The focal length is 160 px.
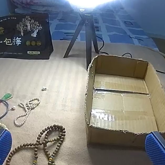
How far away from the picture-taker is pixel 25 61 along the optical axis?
1.781ft

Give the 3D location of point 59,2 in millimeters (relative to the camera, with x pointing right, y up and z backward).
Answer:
(-169, 617, -1129)

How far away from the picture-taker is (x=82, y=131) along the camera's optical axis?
1.074ft

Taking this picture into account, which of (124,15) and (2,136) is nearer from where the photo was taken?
(2,136)

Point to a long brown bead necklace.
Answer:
(49, 156)

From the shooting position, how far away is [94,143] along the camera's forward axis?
30.5 centimetres

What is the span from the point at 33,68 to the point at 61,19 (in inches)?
24.90

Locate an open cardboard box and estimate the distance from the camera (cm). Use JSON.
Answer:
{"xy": [128, 103], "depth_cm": 39.2}

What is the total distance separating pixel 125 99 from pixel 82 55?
26.3 centimetres

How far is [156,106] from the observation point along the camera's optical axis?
36.4 centimetres

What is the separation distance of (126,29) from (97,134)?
807 mm

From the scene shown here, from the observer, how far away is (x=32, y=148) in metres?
0.287

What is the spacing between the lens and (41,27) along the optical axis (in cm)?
51.6

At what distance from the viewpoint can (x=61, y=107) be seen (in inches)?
14.97

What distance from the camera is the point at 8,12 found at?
44.89 inches

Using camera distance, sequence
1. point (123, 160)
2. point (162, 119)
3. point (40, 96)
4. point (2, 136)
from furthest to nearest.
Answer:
point (40, 96) → point (162, 119) → point (123, 160) → point (2, 136)

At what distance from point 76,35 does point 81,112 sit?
0.279m

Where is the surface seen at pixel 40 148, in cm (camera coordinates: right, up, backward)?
(-8.2, -12.9, -28.9)
